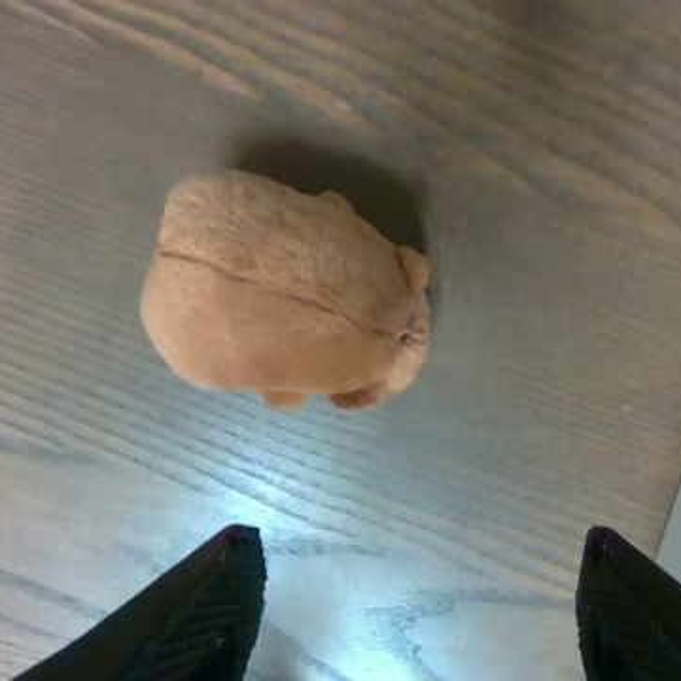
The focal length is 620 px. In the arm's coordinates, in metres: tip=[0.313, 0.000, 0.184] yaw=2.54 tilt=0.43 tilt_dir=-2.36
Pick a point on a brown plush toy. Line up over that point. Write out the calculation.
Brown plush toy: pixel (282, 294)
Where the gripper would land: (374, 397)
Offset right in the image ≈ -0.031 m
Offset up in the image ≈ 0.045 m
Image right, in the arm's axes = (cos(yaw), sin(yaw)) = (cos(2.54), sin(2.54)) = (-0.824, 0.566)
Image up, in the arm's axes = (-sin(yaw), cos(yaw)) = (-0.566, -0.824)
Move = offset right · image right + offset up · image up = -0.031 · (-0.824, 0.566) + 0.045 · (-0.566, -0.824) = (0.000, -0.055) m
Goal = tip + move = (0.313, 0.000) + (0.000, -0.055) = (0.313, -0.055) m
Distance to move = √(0.000² + (-0.055)²) = 0.055 m
Lined up before the move (within 0.02 m)? 0.055 ≥ 0.02, so no
